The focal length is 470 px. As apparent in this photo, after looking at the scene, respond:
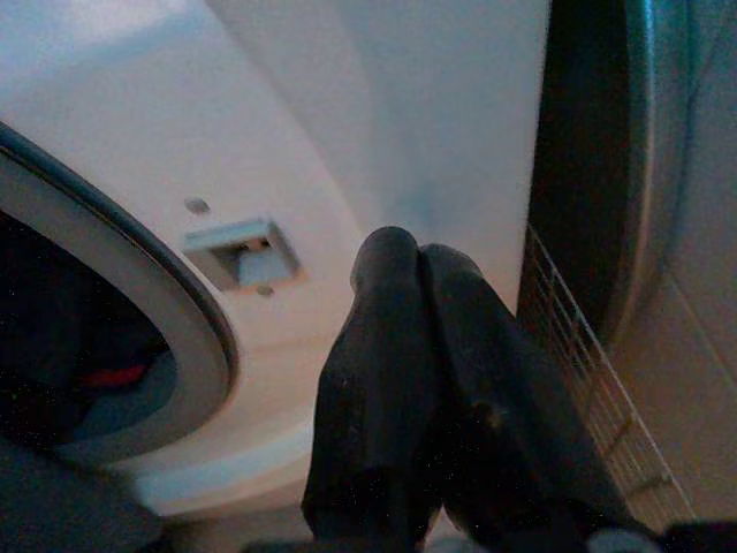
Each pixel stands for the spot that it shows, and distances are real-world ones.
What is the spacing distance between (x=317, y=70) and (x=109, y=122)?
0.059m

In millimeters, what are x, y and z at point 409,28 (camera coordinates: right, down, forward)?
(9, -53, 100)

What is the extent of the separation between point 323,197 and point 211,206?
37mm

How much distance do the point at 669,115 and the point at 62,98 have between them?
8.10 inches

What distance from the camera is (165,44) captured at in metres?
0.102

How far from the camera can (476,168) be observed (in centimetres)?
12.5

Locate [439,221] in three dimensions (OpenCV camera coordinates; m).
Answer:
(0.021, -0.015, 0.139)

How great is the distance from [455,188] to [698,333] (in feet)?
0.576

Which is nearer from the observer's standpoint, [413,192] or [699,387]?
[413,192]

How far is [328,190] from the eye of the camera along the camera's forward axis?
0.129 m

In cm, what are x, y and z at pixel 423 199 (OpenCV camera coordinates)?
(1.5, -2.1, 13.1)

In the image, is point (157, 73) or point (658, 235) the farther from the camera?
point (658, 235)

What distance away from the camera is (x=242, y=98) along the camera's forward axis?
0.366ft

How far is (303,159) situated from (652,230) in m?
0.164

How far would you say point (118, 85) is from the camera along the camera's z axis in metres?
0.112

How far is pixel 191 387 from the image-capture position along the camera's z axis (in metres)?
0.222

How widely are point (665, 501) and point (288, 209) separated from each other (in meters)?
0.321

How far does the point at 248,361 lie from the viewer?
0.216m

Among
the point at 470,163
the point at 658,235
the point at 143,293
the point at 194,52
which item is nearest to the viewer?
the point at 194,52

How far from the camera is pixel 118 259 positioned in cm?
15.6

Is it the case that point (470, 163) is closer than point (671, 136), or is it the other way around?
point (470, 163)

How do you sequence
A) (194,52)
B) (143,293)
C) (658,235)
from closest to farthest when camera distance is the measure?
(194,52) < (143,293) < (658,235)

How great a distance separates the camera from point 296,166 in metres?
0.125
